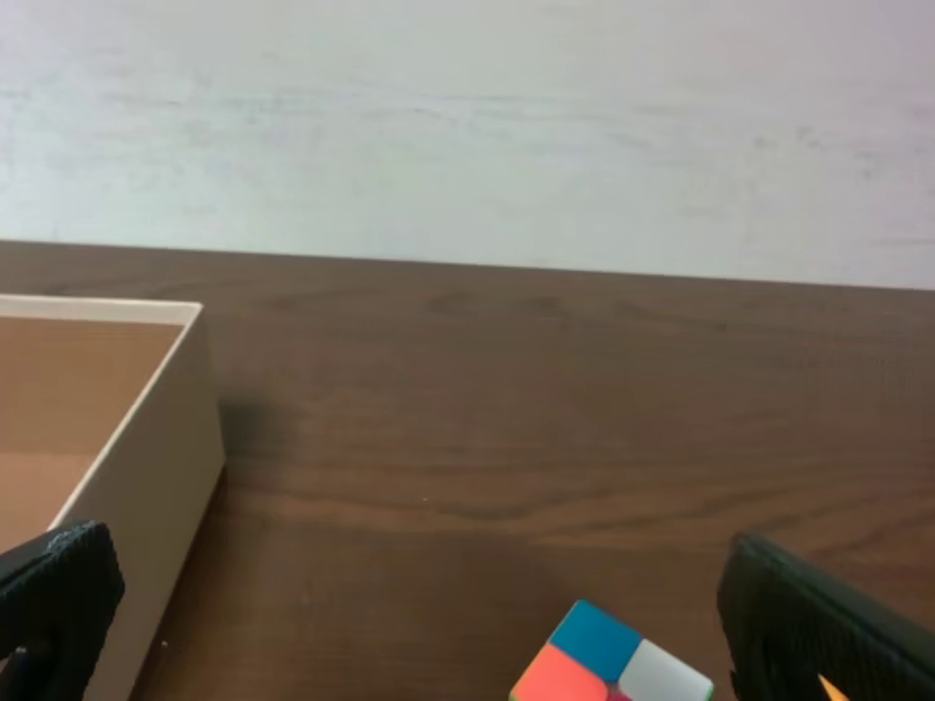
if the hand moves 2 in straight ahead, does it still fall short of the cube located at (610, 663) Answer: yes
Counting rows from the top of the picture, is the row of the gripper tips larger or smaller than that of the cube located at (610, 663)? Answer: smaller
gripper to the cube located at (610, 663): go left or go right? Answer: right
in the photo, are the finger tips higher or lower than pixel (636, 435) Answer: lower
